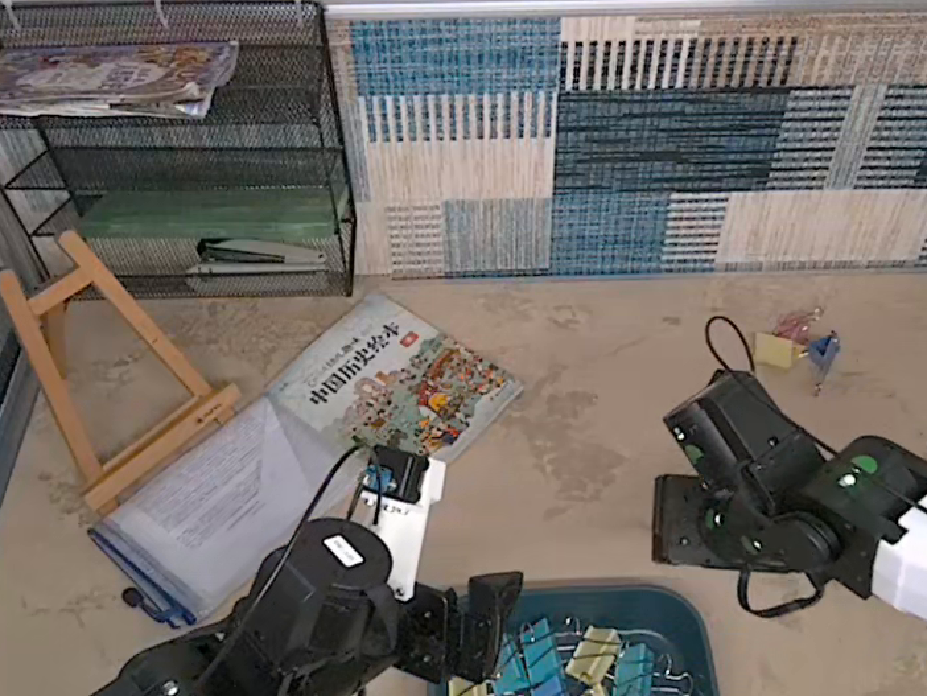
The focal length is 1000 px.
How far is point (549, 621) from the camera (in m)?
0.93
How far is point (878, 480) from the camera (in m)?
0.56
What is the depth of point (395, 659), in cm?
62.6
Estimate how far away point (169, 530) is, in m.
1.00
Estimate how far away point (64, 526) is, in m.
1.03
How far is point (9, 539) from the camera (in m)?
1.01
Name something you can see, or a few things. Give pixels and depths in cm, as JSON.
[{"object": "black mesh shelf rack", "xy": [244, 196], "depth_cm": 110.5}, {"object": "magazine on rack top", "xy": [176, 81], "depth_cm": 88.4}, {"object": "wooden tabletop easel", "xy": [101, 489], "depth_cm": 99.3}, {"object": "black stapler on shelf", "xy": [214, 250], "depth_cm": 112.4}]
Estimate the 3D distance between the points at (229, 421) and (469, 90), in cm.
43.9
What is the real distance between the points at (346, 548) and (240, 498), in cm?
51.8
